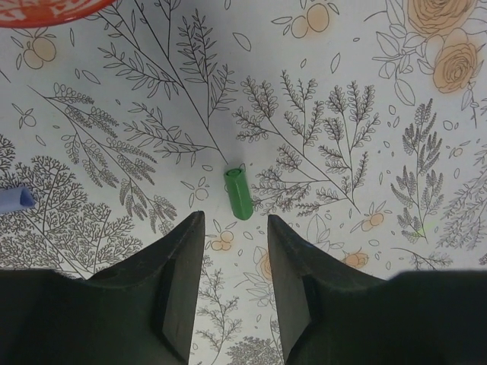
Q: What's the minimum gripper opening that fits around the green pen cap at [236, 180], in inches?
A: around 0.5 inches
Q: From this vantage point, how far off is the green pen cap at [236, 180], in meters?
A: around 0.173 meters
